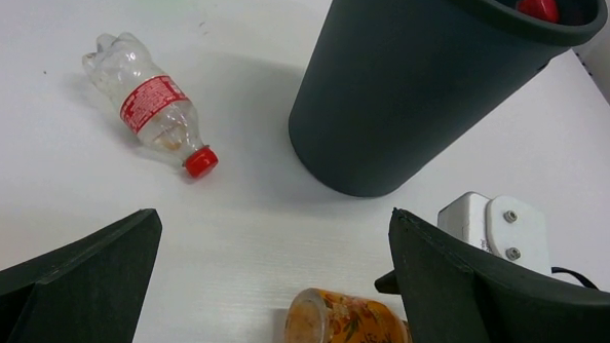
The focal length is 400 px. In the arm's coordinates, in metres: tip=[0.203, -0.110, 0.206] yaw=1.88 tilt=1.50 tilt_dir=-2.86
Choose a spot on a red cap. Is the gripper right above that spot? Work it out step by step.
Red cap: pixel (537, 4)
Going straight down, the gripper lands at: (194, 342)
Gap right in the image ≈ 0.204 m
Gap up in the image ≈ 0.207 m
Image right, in the arm's axes = (cos(yaw), sin(yaw)) = (cos(1.88), sin(1.88)) = (-0.304, 0.953)
Image up, in the arm's axes = (-sin(yaw), cos(yaw)) = (-0.953, -0.304)
Move = gap right × image right + gap up × image up = 0.204 × (-0.304, 0.953) + 0.207 × (-0.953, -0.304) = (-0.259, 0.131) m
Target = tip + move = (0.203, -0.110) + (-0.259, 0.131) = (-0.056, 0.021) m
Distance to move = √((-0.259)² + 0.131²) = 0.290 m
Lined up (within 0.02 m)? 0.290 ≥ 0.02, so no
